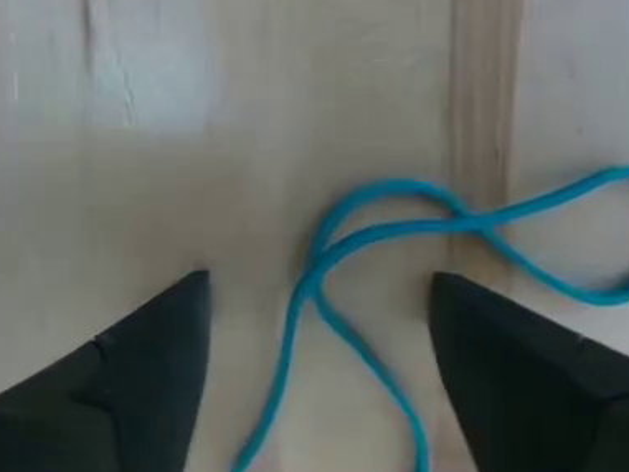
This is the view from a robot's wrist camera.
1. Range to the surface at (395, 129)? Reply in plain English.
Around 94 millimeters.
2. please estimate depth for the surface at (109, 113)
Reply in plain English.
Roughly 89 millimeters from the viewpoint.
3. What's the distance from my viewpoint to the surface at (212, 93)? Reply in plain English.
89 millimeters or so.
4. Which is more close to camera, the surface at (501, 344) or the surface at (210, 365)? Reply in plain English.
Should be the surface at (501, 344).
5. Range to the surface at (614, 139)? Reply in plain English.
I'd say 97 millimeters.
